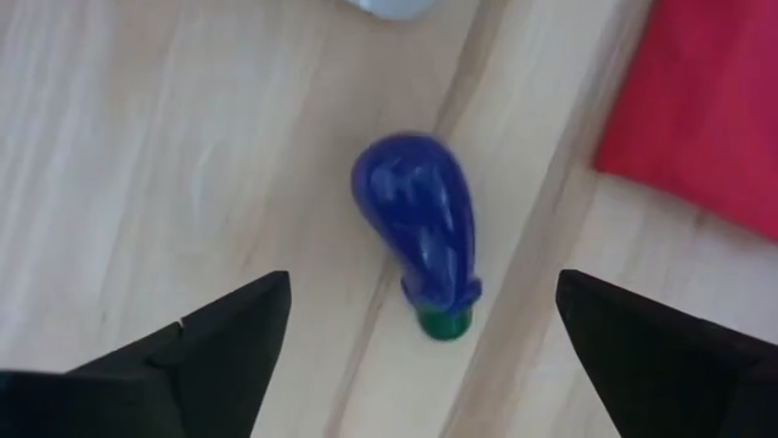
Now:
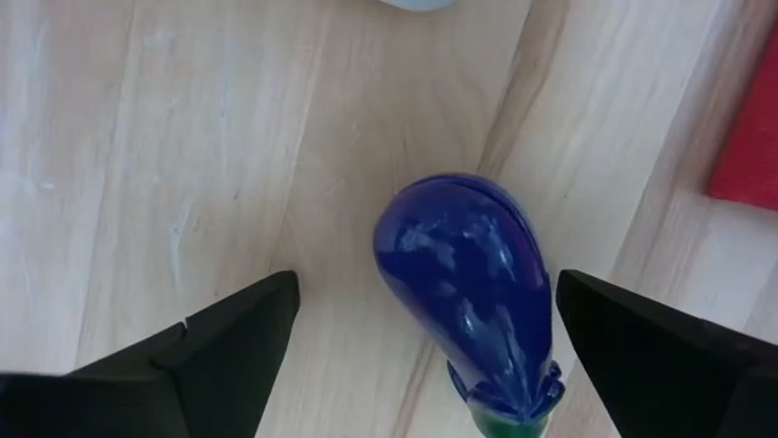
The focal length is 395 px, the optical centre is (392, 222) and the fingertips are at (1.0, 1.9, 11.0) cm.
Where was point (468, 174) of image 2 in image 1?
[420, 133]
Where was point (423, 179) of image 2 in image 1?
[387, 136]
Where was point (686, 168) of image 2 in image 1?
[580, 147]
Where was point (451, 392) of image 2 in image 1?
[403, 310]
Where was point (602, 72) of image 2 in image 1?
[523, 68]
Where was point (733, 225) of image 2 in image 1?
[613, 196]
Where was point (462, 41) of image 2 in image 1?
[423, 43]
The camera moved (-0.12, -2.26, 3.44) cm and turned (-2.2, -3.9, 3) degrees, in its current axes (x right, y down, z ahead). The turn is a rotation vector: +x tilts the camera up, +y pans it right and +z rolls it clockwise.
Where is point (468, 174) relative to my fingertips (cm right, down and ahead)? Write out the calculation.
Same point in image 1: (420, 133)
Lens distortion: small
Without the rotation = (420, 133) rotated by (2.2, 3.9, -3) degrees = (442, 114)
Disparity in y = 114 − 174 = -60 px
Pixels from centre = 114 − 222 = -108 px
Depth = (focal length × move down − pixels from centre × move ahead) ÷ disparity = (395 × (-2.26) − (-108) × 3.44) ÷ (-60) = (-892.7 − (-371.52)) ÷ (-60) = -521.18 ÷ (-60) = 8.7 cm
Right of the camera = (x − centre x) × depth ÷ focal length = (468 − 392) × 8.7 ÷ 395 = 1.7 cm
Down from the camera = (y − centre y) × depth ÷ focal length = (174 − 222) × 8.7 ÷ 395 = -1.1 cm
Offset = (right, down, depth) − fingertips = (1.7, -1.1, 8.7) − (1.0, 1.9, 11.0) = (0.7, -3.0, -2.3) cm
Would closing now pinch that exact spot? no
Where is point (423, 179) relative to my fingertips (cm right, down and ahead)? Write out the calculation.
Same point in image 1: (387, 136)
Lens distortion: small
Without the rotation = (387, 136) rotated by (2.2, 3.9, -3) degrees = (409, 120)
Disparity in y = 120 − 179 = -59 px
Pixels from centre = 120 − 222 = -102 px
Depth = (focal length × move down − pixels from centre × move ahead) ÷ disparity = (395 × (-2.26) − (-102) × 3.44) ÷ (-59) = (-892.7 − (-350.88)) ÷ (-59) = -541.82 ÷ (-59) = 9.2 cm
Right of the camera = (x − centre x) × depth ÷ focal length = (423 − 392) × 9.2 ÷ 395 = 0.7 cm
Down from the camera = (y − centre y) × depth ÷ focal length = (179 − 222) × 9.2 ÷ 395 = -1.0 cm
Offset = (right, down, depth) − fingertips = (0.7, -1.0, 9.2) − (1.0, 1.9, 11.0) = (-0.3, -2.9, -1.8) cm
Would closing now pinch that exact spot? no
